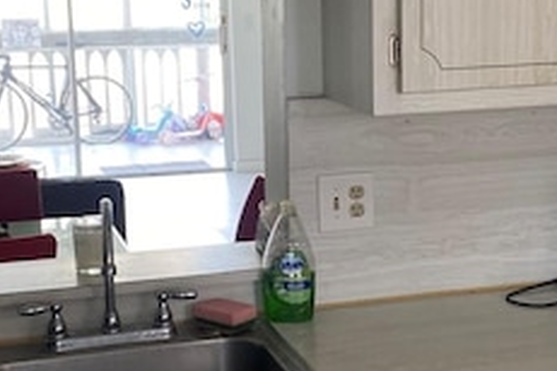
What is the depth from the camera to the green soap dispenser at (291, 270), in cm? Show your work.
Edge pixels: (288, 200), (288, 324)
Physical span across the view ≈ 24.6 cm
Apparent span = 324 - 200 = 124 px
Focal length ≈ 1180 px
Depth = focal length × physical span / apparent span = 1180 × 24.6 / 124 = 234.1 cm
